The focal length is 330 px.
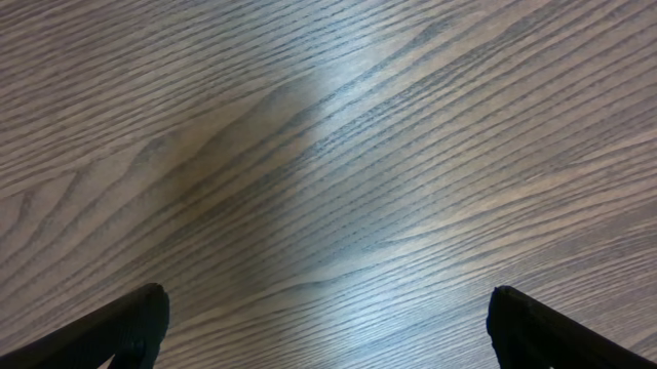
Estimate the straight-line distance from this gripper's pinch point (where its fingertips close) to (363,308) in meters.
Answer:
0.157

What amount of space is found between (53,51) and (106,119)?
0.142 feet

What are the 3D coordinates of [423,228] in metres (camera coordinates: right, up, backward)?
(0.064, -0.029, -0.229)

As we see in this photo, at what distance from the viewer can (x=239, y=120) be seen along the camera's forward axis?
0.660 feet

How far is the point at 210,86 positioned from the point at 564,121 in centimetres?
22.7

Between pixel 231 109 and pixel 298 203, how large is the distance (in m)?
0.071

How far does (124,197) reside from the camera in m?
0.206

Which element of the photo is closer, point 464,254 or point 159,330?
point 159,330

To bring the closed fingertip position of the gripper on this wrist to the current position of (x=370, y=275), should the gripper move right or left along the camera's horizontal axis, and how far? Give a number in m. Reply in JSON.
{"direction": "right", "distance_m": 0.028}

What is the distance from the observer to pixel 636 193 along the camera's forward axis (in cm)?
23.7

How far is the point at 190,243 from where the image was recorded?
0.711ft

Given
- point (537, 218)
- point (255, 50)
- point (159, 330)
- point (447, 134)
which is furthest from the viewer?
point (537, 218)

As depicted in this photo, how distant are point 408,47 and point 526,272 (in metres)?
0.183

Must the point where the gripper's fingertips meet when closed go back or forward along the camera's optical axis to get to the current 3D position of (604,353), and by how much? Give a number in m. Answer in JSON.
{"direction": "back", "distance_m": 0.036}

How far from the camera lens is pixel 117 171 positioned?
0.202 metres

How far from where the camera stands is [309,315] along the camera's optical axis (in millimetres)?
237

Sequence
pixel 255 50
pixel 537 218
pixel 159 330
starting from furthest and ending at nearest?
pixel 537 218 > pixel 255 50 > pixel 159 330

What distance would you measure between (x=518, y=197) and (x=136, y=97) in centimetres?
25.4

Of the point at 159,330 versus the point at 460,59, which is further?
the point at 460,59

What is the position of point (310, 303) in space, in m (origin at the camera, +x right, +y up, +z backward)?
(-0.014, -0.084, -0.235)

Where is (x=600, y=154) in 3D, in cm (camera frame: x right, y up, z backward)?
(18.6, 2.2, -22.7)

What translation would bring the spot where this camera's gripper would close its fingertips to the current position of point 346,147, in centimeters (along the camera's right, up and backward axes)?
(1.1, 5.8, -11.5)

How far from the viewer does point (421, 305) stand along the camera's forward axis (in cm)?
24.4

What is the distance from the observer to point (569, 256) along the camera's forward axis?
0.805 feet

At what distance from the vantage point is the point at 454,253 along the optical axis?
23.6 cm

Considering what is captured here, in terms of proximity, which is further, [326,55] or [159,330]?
[326,55]
